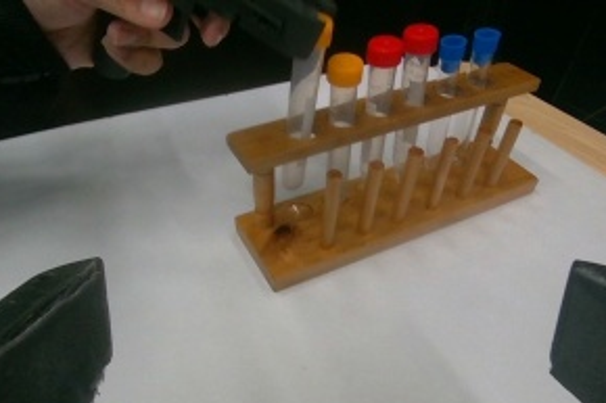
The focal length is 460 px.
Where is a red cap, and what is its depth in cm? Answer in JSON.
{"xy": [383, 46], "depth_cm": 26.5}
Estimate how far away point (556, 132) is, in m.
0.483
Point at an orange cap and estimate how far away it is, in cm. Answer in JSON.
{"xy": [343, 63], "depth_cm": 25.9}
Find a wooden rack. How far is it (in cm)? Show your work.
Location: (310, 234)
Edge pixels: (240, 215), (517, 136)
Span in the image = √((517 − 240)² + (215 − 136)²) = 288 px
Real span ≈ 20.8 cm
Distance from the camera = focal length × real span / span in the image = 460 × 20.8 / 288 = 33.2 cm
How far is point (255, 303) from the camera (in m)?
0.297
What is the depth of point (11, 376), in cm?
5.8
